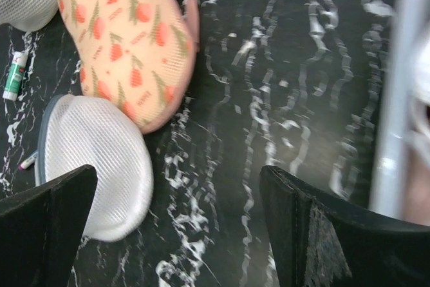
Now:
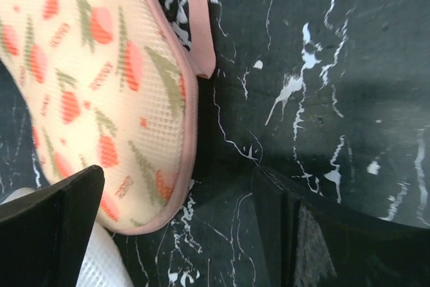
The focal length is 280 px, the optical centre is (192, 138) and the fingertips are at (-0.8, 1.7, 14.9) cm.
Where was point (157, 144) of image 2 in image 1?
[170, 72]
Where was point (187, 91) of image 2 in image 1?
[191, 47]
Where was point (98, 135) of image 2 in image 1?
[131, 68]
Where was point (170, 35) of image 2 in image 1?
[184, 20]
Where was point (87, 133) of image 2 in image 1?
[125, 67]
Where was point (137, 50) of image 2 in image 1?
[165, 26]
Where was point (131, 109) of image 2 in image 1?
[156, 54]
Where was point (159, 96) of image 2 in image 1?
[175, 48]
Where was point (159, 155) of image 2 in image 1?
[170, 78]
